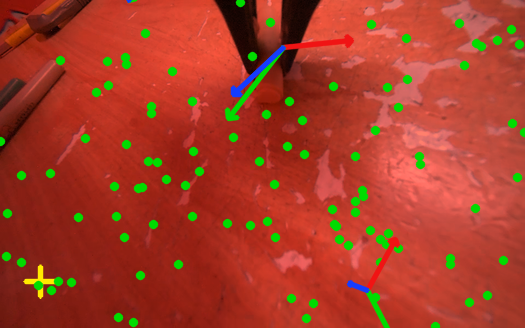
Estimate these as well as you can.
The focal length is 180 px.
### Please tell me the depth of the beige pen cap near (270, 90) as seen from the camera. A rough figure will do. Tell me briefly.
Somewhere near 82 millimeters.

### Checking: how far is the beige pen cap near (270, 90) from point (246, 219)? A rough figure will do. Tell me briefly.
53 millimeters or so.

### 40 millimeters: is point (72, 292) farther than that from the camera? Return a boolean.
true

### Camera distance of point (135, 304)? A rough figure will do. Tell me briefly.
69 millimeters, roughly.

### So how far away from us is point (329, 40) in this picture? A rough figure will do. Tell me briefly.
About 98 millimeters from the camera.

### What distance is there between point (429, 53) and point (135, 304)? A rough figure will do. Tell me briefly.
~153 millimeters

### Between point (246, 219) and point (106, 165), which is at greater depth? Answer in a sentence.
I think point (106, 165).

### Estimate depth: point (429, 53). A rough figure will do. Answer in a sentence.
That's 80 millimeters.

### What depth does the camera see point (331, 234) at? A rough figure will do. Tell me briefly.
Approximately 61 millimeters.

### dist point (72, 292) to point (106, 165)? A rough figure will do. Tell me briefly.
Roughly 58 millimeters in a straight line.

